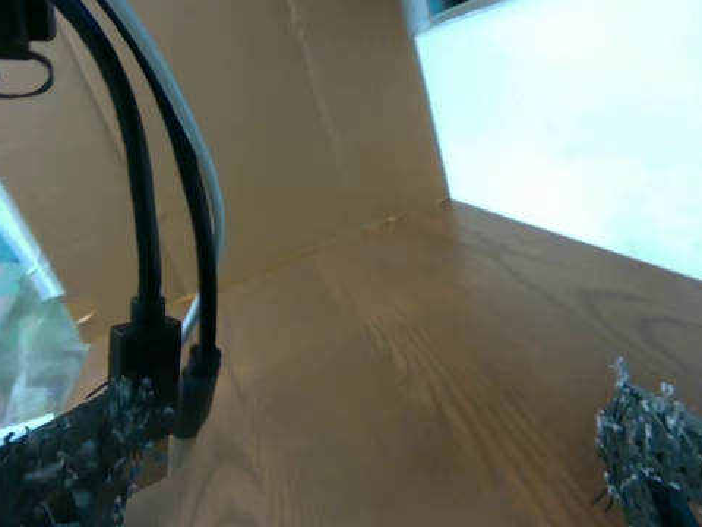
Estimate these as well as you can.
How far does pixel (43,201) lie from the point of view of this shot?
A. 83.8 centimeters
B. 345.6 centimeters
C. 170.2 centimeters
A
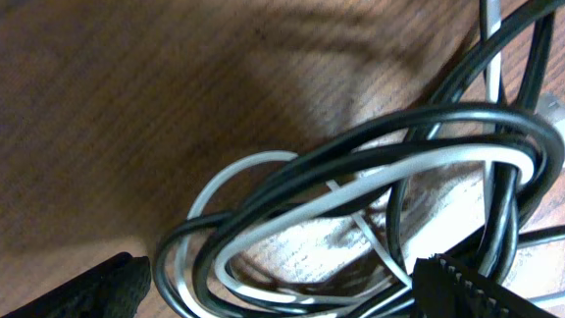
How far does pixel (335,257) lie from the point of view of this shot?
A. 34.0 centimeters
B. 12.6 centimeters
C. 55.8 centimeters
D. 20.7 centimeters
B
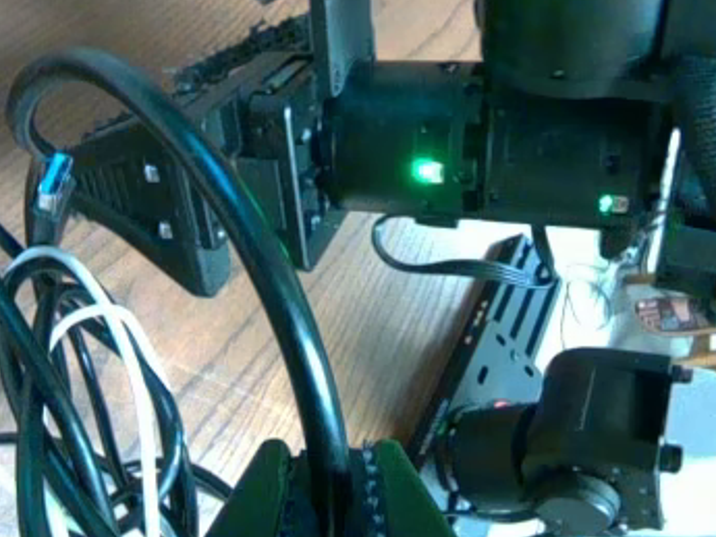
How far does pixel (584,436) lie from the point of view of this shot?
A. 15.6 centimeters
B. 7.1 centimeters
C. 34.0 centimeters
C
